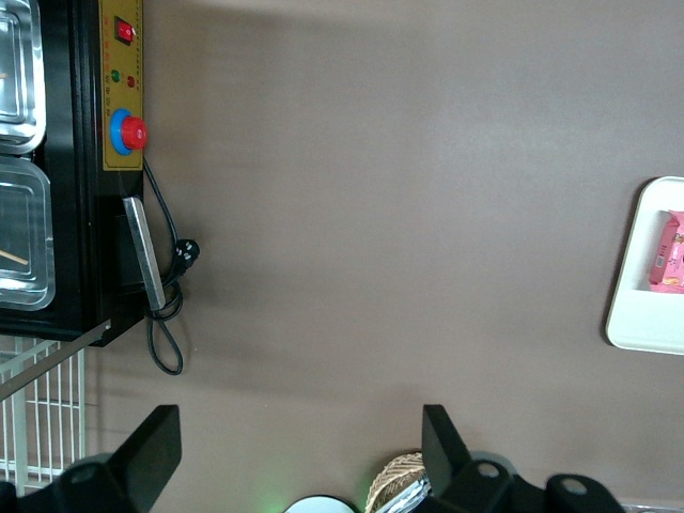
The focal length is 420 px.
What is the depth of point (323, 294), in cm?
63.6
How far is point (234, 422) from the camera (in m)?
0.691
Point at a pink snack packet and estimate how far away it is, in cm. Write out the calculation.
Position in the image: (666, 278)
Edges: (666, 222), (666, 292)
Size in pixels = 292 − 222 = 70 px
Actual size ≈ 9.9 cm
Distance from the camera = focal length × actual size / size in pixels = 420 × 9.9 / 70 = 59.4 cm
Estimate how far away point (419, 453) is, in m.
0.684
